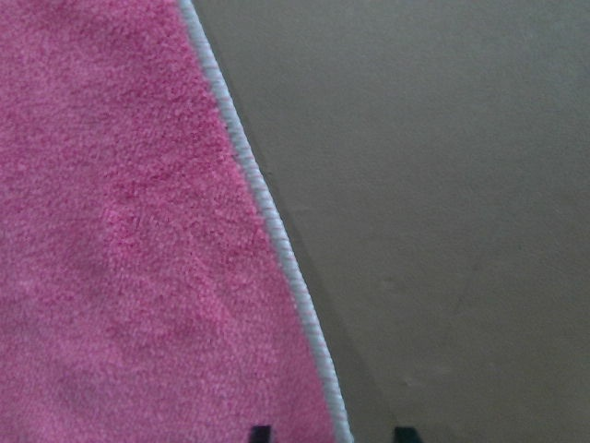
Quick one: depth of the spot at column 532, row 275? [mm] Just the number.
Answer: 148
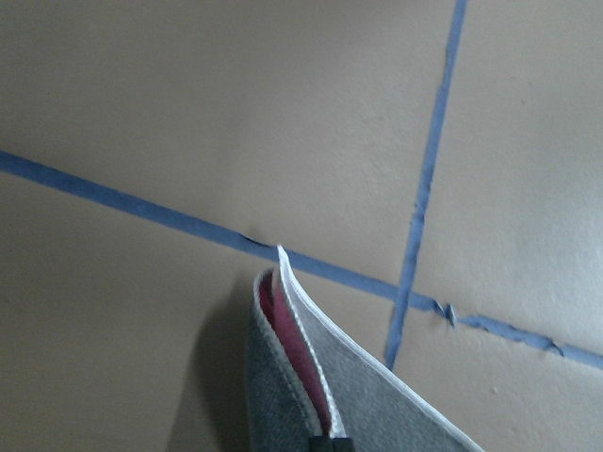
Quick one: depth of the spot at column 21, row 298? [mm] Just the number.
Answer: 208
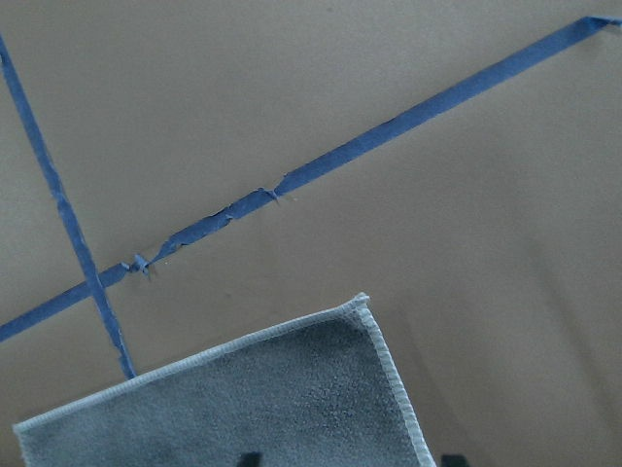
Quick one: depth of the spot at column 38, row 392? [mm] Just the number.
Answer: 295
